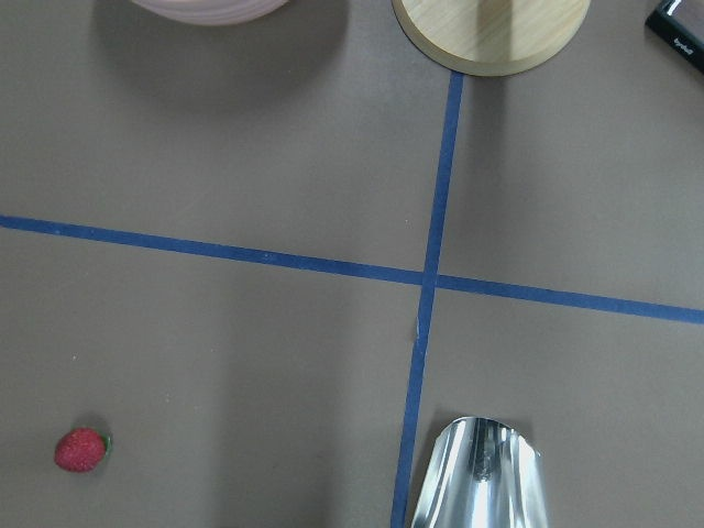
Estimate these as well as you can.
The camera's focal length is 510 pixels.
Point (x=441, y=255) appears at a camera distance of 37.5 centimeters.
In this image, the depth of point (x=216, y=506) is roughly 37.1 centimeters.
In this image, the depth of point (x=449, y=344) is roughly 37.0 centimeters.
Point (x=299, y=446) appears at a camera distance of 37.1 centimeters.
The picture puts point (x=8, y=394) at a depth of 38.6 centimeters.
